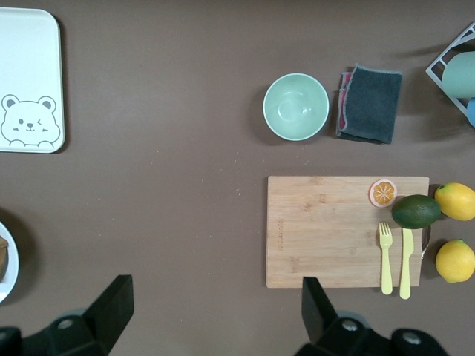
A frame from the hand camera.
### Does the orange slice surpass 10 centimetres in width? Return a boolean.
False

### How far is the avocado located at [418, 211] away from the orange slice located at [383, 190]? Roughly is fine.
Approximately 7 centimetres.

### distance camera the orange slice
Roughly is fine.
Approximately 58 centimetres.

### Depth reading at the cutting board? Roughly is fine.
Approximately 59 centimetres.

